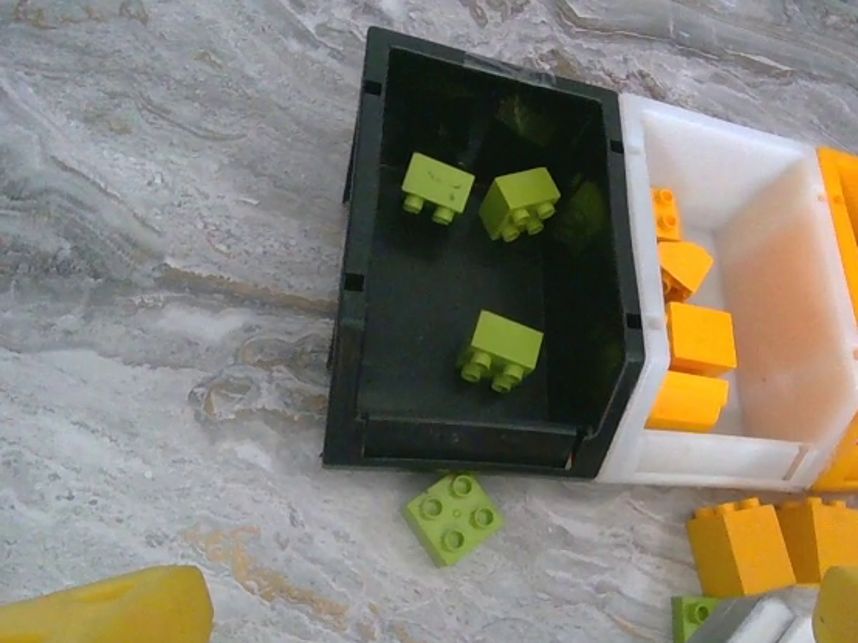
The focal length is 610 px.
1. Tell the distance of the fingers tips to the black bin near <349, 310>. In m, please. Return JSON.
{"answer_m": 0.142}
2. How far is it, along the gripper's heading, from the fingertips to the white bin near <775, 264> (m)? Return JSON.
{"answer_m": 0.265}
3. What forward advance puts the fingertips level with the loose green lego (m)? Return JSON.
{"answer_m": 0.138}
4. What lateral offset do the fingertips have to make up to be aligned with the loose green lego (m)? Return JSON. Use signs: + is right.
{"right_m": -0.024}
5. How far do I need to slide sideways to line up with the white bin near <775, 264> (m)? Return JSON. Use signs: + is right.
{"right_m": 0.148}
